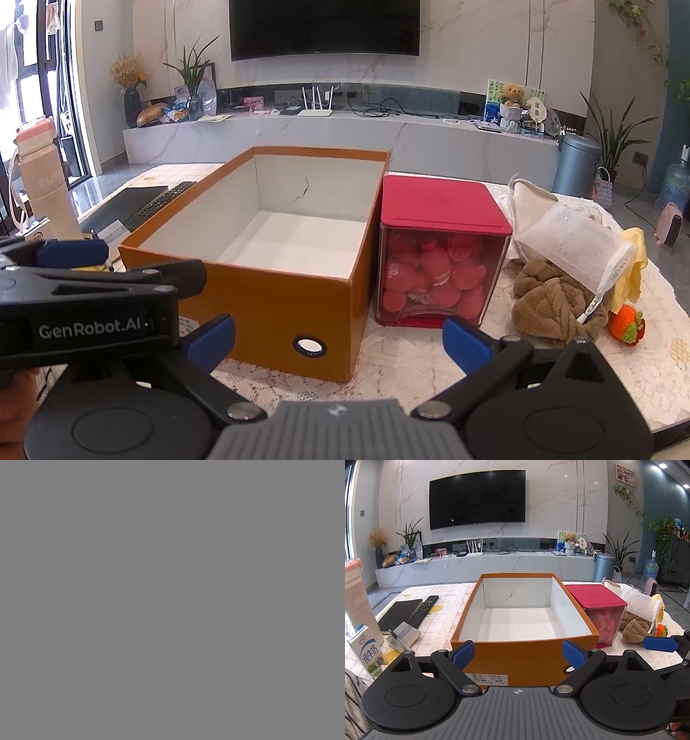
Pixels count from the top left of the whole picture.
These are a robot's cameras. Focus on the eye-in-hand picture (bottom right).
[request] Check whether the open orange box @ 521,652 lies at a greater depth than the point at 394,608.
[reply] no
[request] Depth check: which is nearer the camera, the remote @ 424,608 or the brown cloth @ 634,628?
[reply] the brown cloth
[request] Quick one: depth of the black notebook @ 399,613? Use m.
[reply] 0.436 m
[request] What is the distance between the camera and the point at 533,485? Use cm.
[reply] 151.2 cm
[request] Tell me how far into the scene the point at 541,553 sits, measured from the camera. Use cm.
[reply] 183.7 cm
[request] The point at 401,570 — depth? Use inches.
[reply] 65.9 in
